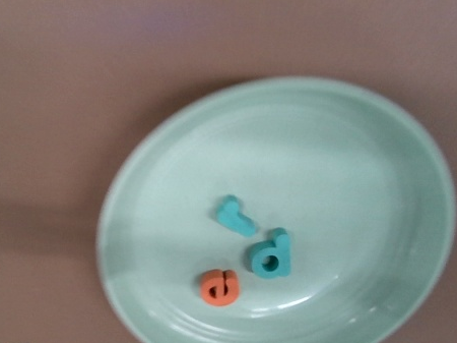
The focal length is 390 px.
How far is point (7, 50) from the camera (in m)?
0.20
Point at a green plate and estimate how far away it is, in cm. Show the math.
Pixel: (377, 150)
Endpoints: (97, 247), (455, 209)
Span in pixels = √((455 − 97)² + (247 − 209)²) = 360 px
Actual span ≈ 19.8 cm
Distance = focal length × actual span / span in pixels = 390 × 19.8 / 360 = 21.4 cm
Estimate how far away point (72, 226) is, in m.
0.25
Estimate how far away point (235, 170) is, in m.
0.23
